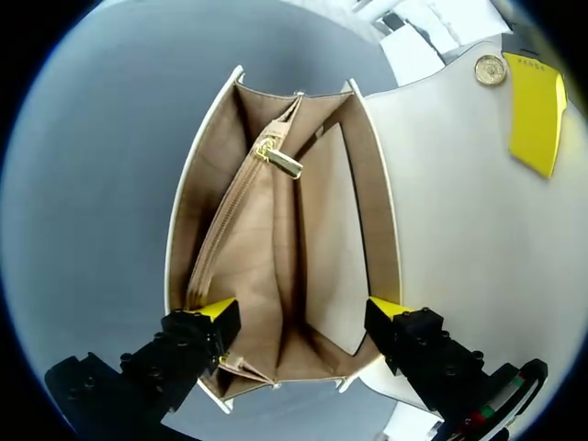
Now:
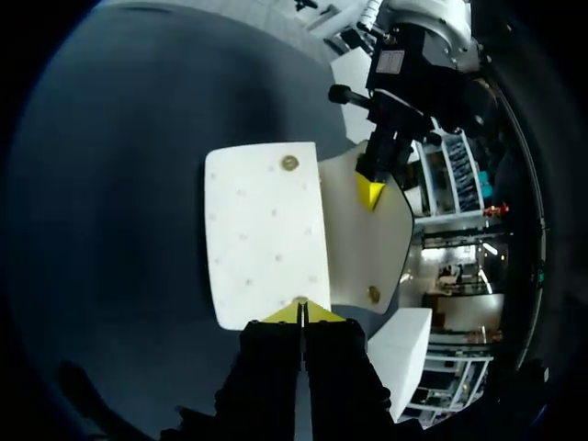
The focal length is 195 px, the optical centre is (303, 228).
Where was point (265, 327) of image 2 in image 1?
on the gripper
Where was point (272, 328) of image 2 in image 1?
on the gripper
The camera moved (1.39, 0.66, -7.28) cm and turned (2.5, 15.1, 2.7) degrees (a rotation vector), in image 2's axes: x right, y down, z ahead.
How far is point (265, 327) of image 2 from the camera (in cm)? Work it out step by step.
Same point in image 1: it moves with the camera, so can't triangulate
Depth: about 8.1 cm
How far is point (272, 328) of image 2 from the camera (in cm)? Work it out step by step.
Same point in image 1: it moves with the camera, so can't triangulate
Depth: about 8.1 cm
